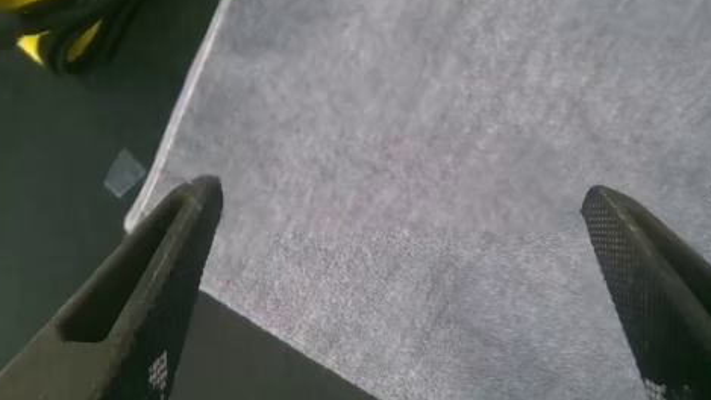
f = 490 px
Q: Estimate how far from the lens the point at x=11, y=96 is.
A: approx. 320 mm
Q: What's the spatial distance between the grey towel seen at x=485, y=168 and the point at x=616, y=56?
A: approx. 71 mm
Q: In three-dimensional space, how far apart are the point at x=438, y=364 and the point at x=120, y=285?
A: approx. 194 mm
